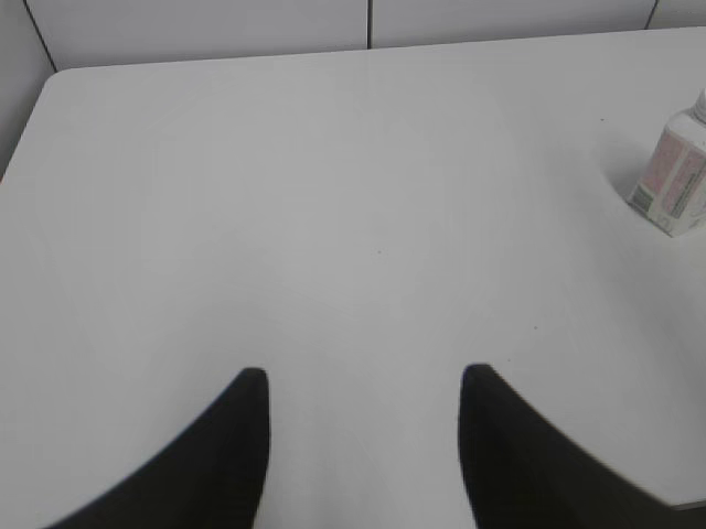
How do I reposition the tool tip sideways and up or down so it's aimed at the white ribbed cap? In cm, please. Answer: 18.9 to the right; 3.8 up
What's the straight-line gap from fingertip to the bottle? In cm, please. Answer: 29.7
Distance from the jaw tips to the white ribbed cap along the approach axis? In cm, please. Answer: 21.4
